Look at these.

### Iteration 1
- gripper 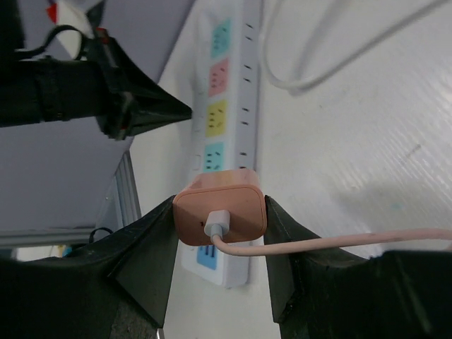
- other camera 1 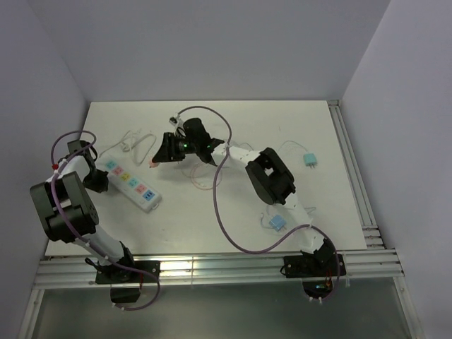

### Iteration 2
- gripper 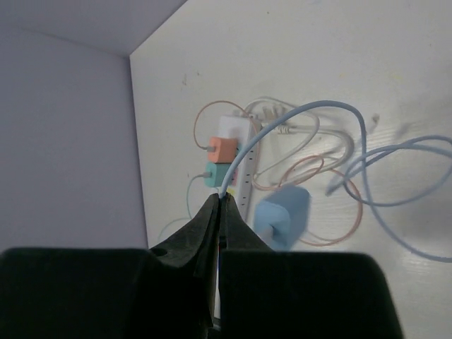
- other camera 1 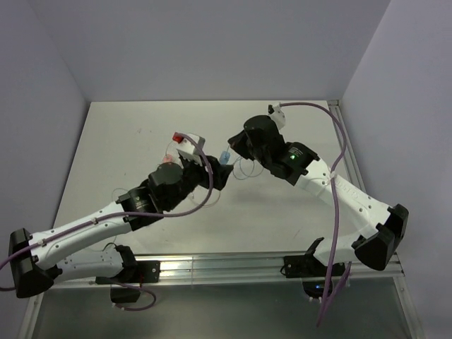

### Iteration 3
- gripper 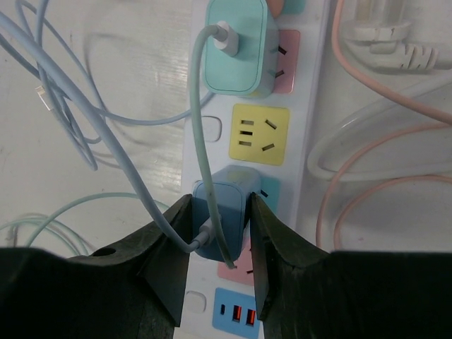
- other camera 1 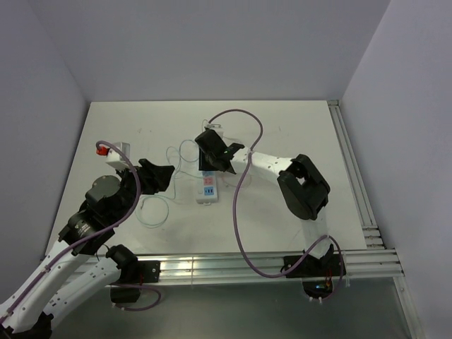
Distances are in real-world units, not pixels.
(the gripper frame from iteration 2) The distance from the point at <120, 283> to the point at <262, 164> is 45.9 cm.
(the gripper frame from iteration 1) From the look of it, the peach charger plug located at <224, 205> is 12.5 cm from the camera.
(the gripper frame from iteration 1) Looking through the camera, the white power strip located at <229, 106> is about 26.6 cm away.
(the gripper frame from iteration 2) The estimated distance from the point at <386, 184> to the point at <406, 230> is 6.0 cm.
